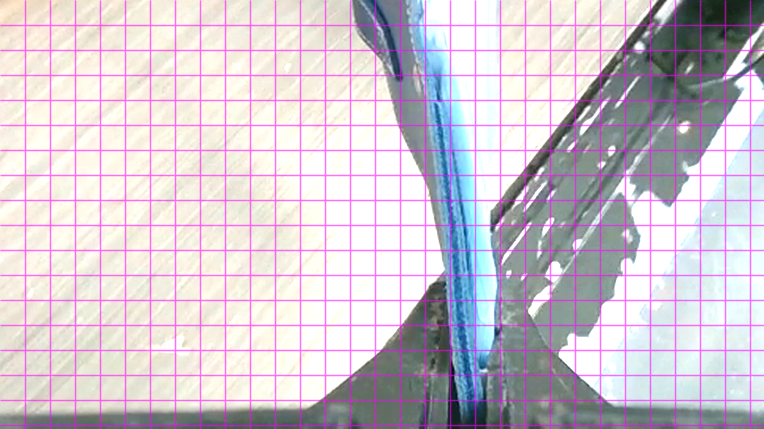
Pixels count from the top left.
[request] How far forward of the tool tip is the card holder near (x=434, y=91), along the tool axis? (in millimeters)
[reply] 13
